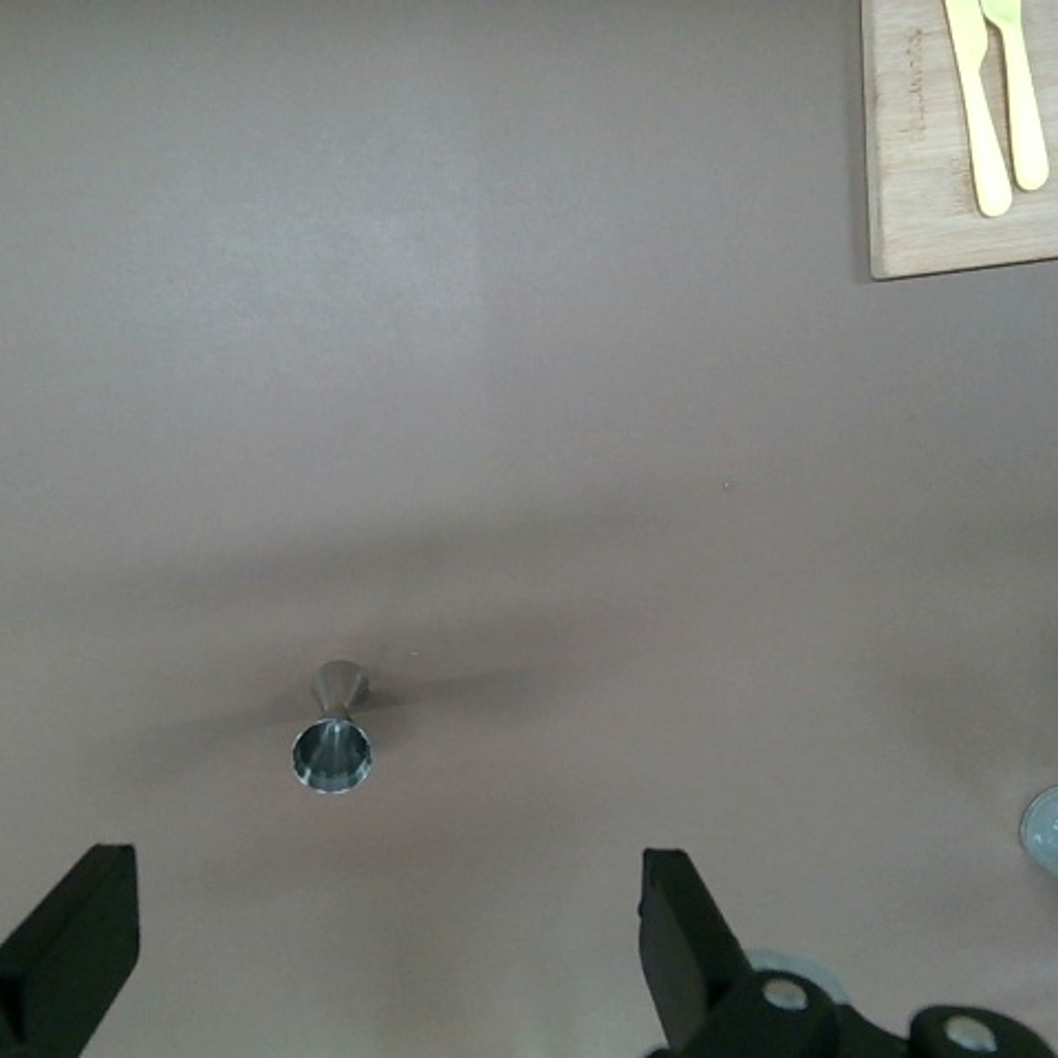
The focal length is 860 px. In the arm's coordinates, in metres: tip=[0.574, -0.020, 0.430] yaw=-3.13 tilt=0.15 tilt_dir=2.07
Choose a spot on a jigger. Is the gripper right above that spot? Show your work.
Jigger: pixel (333, 746)
Where the gripper would land: (388, 490)
Gap right in the picture ≈ -0.039 m
Gap up in the picture ≈ -0.145 m
Picture right, in the arm's axes = (cos(yaw), sin(yaw)) = (cos(-3.13), sin(-3.13)) = (-1.000, -0.012)
Picture up, in the arm's axes = (-sin(yaw), cos(yaw)) = (0.012, -1.000)
Move = gap right * picture right + gap up * picture up = -0.039 * (-1.000, -0.012) + (-0.145) * (0.012, -1.000) = (0.037, 0.145) m
New position = tip + move = (0.574, -0.020) + (0.037, 0.145) = (0.611, 0.125) m
Distance to move = sqrt(0.037^2 + 0.145^2) = 0.150 m
Lined up (within 0.02 m)? 0.150 >= 0.02, so no
